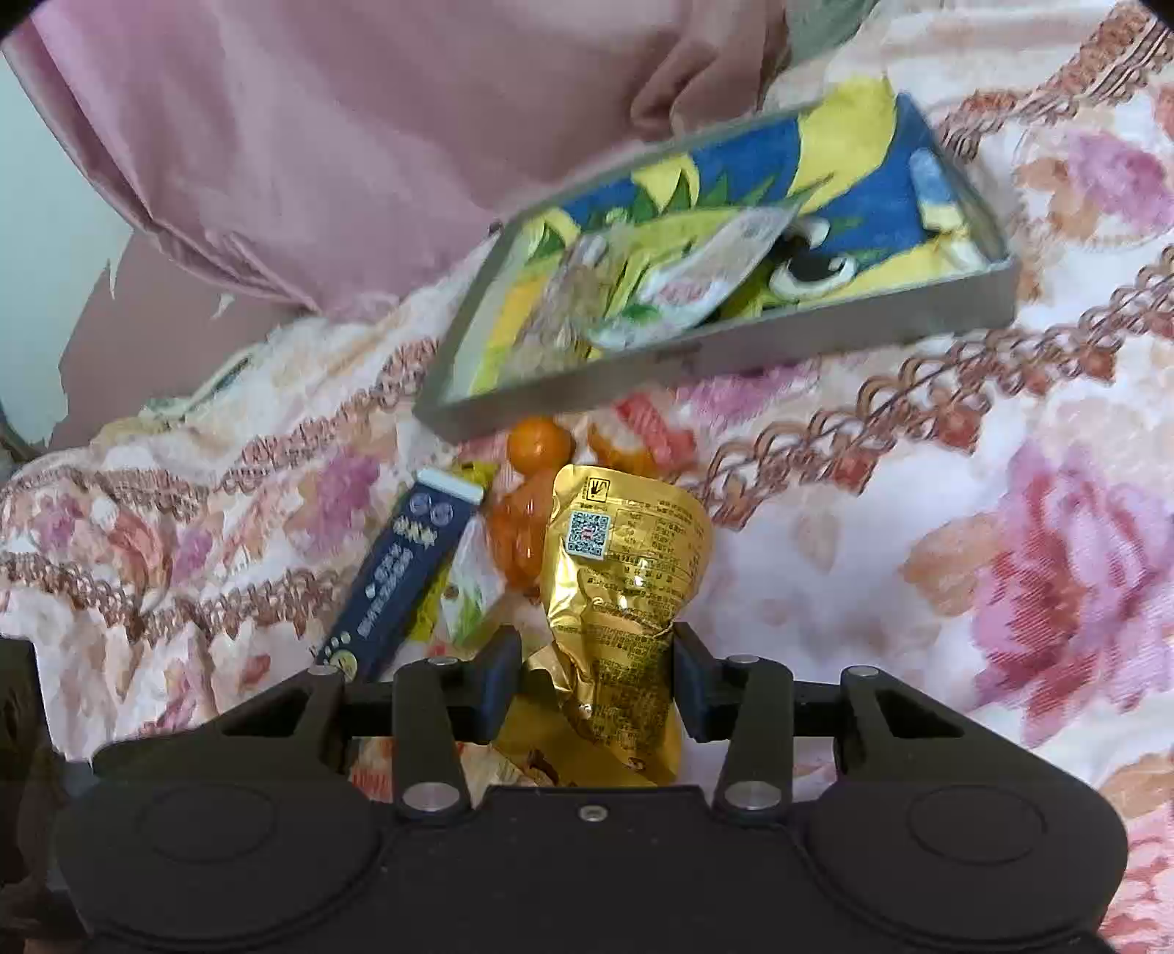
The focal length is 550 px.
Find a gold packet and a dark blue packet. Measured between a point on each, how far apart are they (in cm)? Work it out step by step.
Gold packet: pixel (625, 555), depth ≈ 13.8 cm
Dark blue packet: pixel (430, 518), depth ≈ 28.0 cm
Offset across the image ≈ 9.4 cm
Depth offset = 28.0 - 13.8 = 14.2 cm
Straight-line distance = sqrt(offset across the image^2 + depth offset^2) = sqrt(9.4^2 + 14.2^2) = 17.0 cm
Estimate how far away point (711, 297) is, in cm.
26.0
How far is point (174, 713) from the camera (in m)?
0.331
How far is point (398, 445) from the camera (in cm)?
35.8
